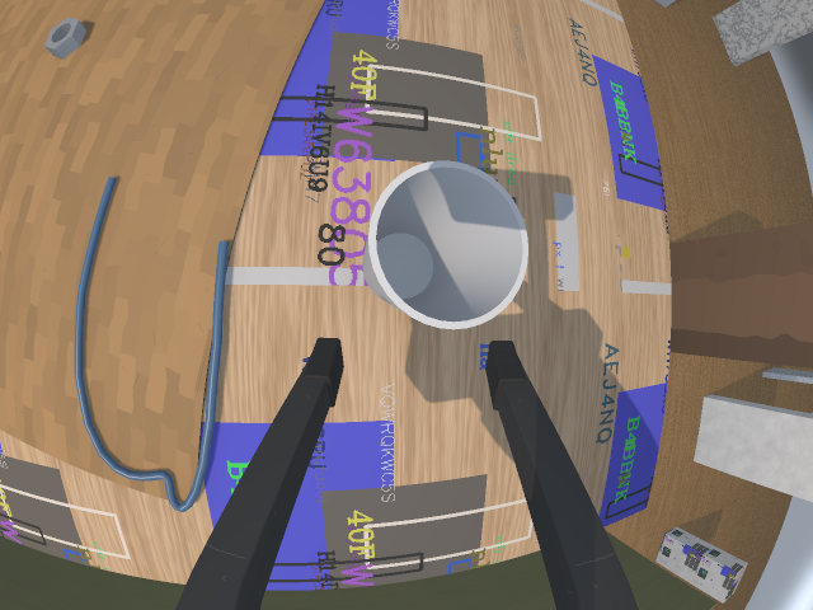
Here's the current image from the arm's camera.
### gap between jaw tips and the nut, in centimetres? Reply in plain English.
The gap is 36.0 cm.

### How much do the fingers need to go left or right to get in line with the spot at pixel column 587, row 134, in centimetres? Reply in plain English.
For the spot at pixel column 587, row 134: 15.1 cm to the right.

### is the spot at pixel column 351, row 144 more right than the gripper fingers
No

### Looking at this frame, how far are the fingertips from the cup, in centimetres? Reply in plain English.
10.4 cm away.

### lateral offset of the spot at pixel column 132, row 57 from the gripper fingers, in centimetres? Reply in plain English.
Around 21.6 cm to the left.

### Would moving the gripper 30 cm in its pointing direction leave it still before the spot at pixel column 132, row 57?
No

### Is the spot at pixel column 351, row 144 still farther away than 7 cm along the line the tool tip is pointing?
Yes

